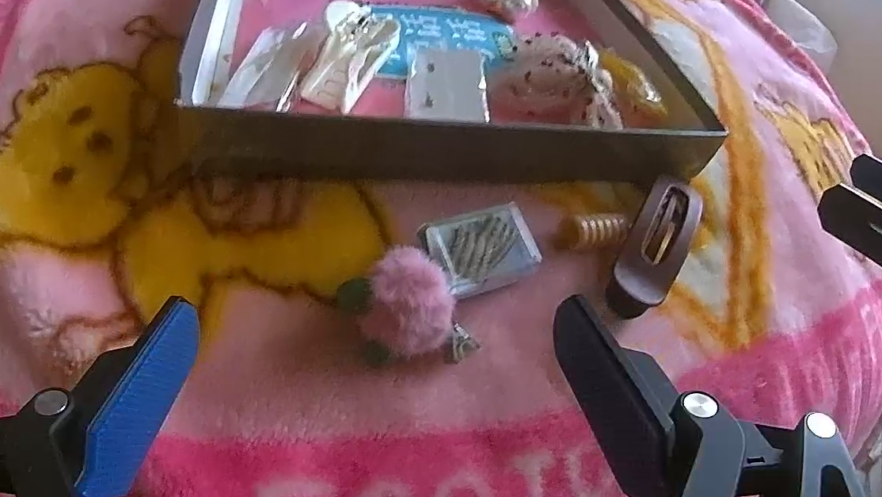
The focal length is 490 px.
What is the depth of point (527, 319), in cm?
19.8
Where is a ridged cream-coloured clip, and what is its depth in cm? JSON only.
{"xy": [596, 231], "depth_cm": 21.5}
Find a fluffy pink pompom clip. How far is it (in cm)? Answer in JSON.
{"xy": [406, 309], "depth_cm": 16.2}
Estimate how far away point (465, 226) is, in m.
0.196
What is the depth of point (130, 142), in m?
0.216
